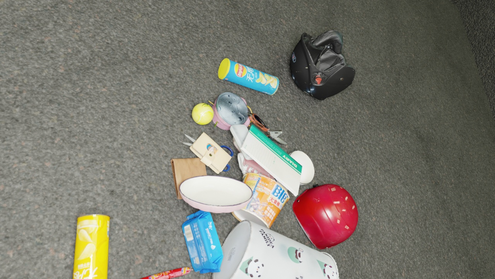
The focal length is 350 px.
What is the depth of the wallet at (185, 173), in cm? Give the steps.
Edge pixels: (181, 158), (181, 199)
Real size ≈ 11.4 cm
Size in pixels = 199 - 158 = 41 px
Depth = focal length · real size / size in pixels = 350 · 11.4 / 41 = 97.3 cm
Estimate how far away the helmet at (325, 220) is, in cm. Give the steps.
Edge pixels: (314, 185), (345, 240)
Real size ≈ 20.8 cm
Size in pixels = √((345 - 314)² + (240 - 185)²) = 63 px
Depth = focal length · real size / size in pixels = 350 · 20.8 / 63 = 115.6 cm
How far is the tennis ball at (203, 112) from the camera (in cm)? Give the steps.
Edge pixels: (191, 114), (213, 114)
Real size ≈ 6.7 cm
Size in pixels = 213 - 191 = 22 px
Depth = focal length · real size / size in pixels = 350 · 6.7 / 22 = 106.6 cm
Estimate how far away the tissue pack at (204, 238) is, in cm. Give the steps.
Edge pixels: (196, 211), (212, 272)
Real size ≈ 16.0 cm
Size in pixels = √((212 - 196)² + (272 - 211)²) = 63 px
Depth = focal length · real size / size in pixels = 350 · 16.0 / 63 = 88.9 cm
